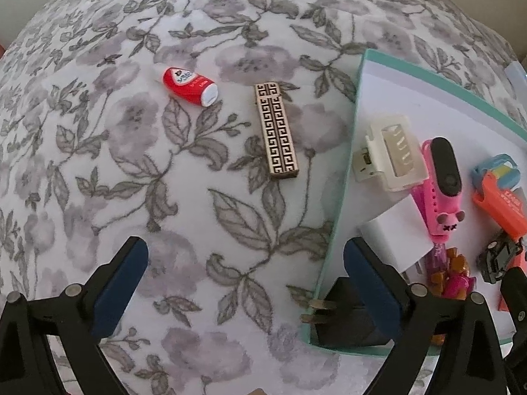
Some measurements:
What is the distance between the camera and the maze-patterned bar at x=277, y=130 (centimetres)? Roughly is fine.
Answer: 18 cm.
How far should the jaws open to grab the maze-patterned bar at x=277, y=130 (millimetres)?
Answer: 21 mm.
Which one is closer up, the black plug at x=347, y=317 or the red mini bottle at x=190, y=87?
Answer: The black plug.
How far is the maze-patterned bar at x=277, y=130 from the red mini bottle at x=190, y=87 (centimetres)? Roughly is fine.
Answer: 8 cm.
